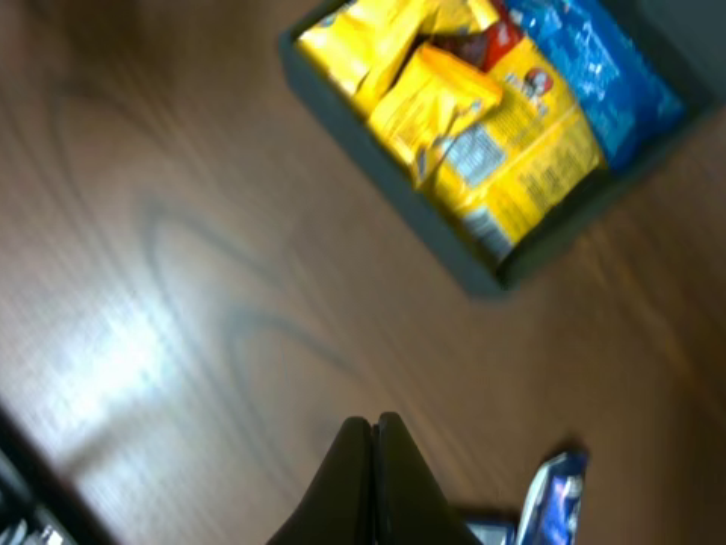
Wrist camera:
What's the distance from my viewpoint to the point at [156, 261]?
About 346 millimeters from the camera.
Range to the point at [268, 312]?
348 millimeters or so.
How far is the point at [301, 279] from where the picture was taken?
About 350 millimeters from the camera.
the point at [463, 150] vs the point at [203, 127], which is further away
My answer is the point at [203, 127].
How far is the point at [268, 312] from the point at [203, 127]?
Roughly 139 millimeters in a straight line.
